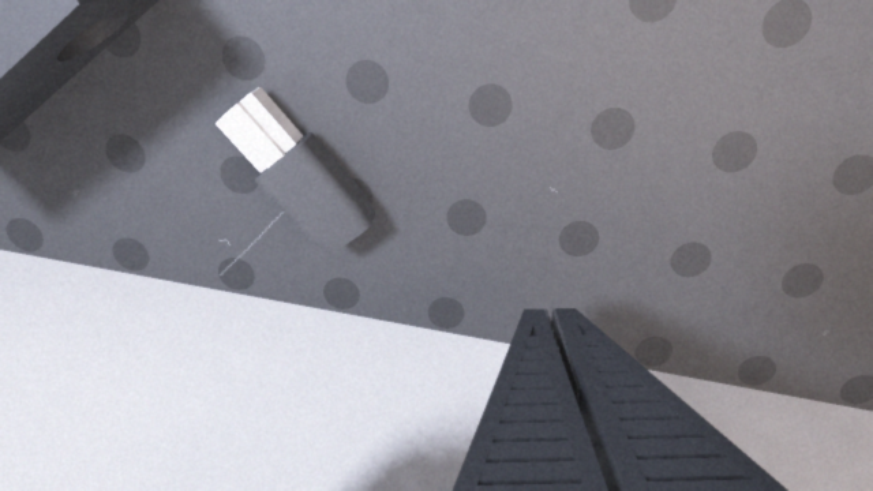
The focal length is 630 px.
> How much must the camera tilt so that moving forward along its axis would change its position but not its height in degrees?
63 degrees
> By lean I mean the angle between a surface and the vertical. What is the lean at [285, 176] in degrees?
90 degrees
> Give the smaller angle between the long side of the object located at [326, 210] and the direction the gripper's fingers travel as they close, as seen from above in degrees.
53 degrees
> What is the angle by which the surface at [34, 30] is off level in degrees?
0 degrees
